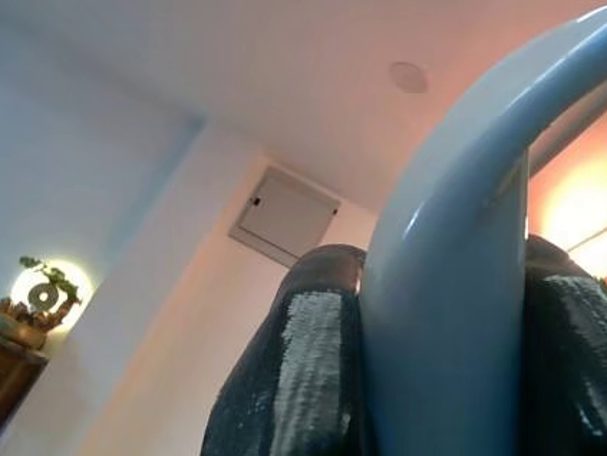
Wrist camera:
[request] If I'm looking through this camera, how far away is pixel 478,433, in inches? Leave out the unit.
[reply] 2.7
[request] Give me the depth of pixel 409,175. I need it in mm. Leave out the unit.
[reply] 72
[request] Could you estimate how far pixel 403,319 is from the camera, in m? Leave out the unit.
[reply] 0.067
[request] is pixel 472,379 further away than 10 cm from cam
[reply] No.
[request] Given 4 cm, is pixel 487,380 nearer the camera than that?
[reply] No.
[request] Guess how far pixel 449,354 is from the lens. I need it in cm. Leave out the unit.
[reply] 6.7
